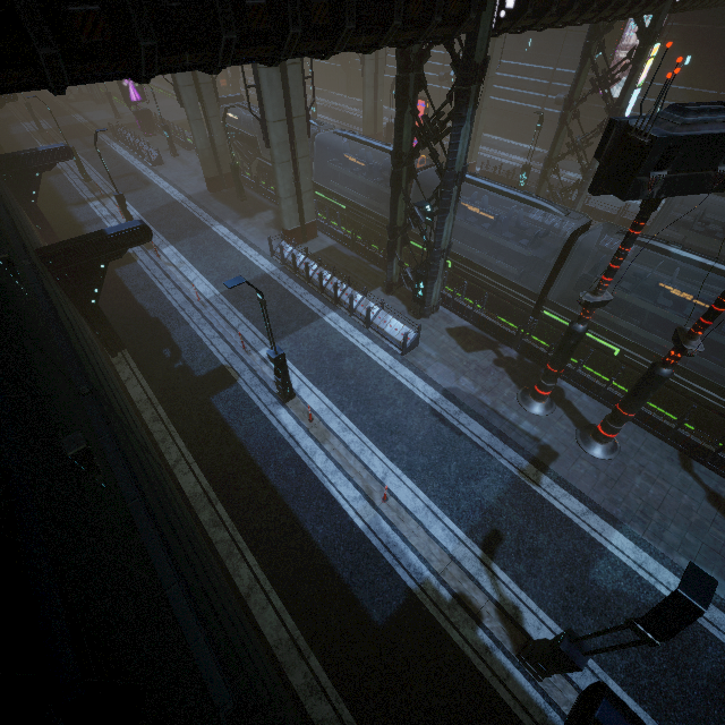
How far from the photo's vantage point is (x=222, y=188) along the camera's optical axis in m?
27.5

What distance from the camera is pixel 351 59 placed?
45.9 m

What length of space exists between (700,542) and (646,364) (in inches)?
236

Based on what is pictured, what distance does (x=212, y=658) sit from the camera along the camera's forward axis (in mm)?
4238

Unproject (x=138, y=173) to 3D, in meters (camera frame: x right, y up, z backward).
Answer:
(-18.56, 15.65, -30.08)

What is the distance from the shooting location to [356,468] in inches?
481

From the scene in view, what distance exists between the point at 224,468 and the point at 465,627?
334 inches

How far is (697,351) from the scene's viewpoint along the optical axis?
9.02m

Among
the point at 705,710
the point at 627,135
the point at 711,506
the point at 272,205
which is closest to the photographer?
the point at 627,135

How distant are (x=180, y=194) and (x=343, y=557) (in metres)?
28.2

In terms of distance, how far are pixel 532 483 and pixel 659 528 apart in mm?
3661

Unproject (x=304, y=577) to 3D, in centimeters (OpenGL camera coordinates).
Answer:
(-162, -595, -1004)

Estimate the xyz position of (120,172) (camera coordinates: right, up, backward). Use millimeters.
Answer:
(-20172, 15826, -30234)

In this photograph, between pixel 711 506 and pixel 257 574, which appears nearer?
pixel 257 574

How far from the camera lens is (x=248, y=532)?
1083 cm

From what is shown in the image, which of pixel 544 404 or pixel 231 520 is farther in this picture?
pixel 544 404

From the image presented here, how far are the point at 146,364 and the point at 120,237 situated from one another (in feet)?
16.9

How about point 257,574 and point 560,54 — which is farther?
point 560,54

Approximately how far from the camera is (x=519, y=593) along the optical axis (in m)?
9.79

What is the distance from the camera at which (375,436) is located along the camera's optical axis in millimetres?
13086

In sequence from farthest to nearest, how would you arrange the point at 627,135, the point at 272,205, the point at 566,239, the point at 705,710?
the point at 272,205 > the point at 566,239 > the point at 705,710 > the point at 627,135

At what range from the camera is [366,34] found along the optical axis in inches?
314

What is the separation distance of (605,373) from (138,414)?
1878 cm
